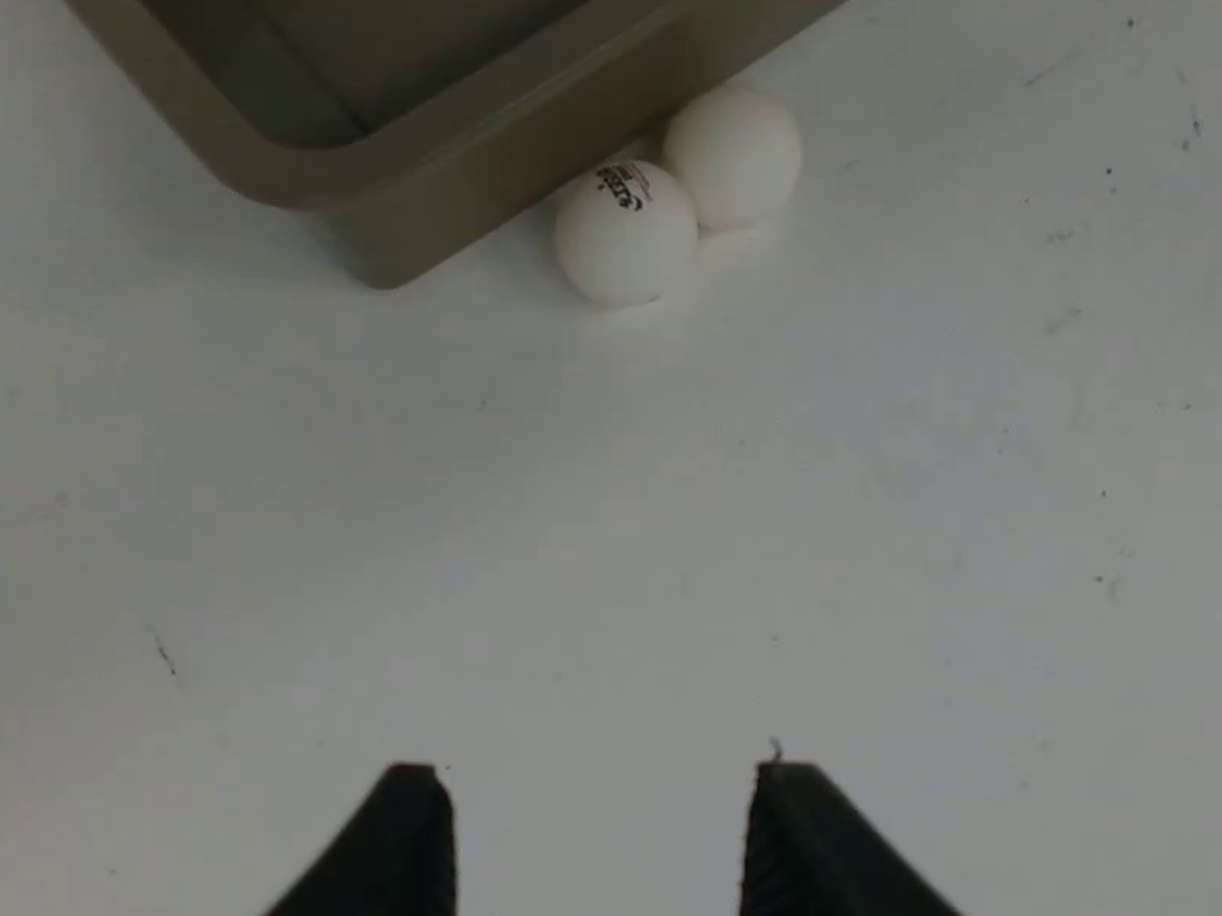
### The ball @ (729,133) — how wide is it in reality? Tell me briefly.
About 0.036 meters across.

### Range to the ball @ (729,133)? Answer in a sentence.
Its depth is about 0.390 meters.

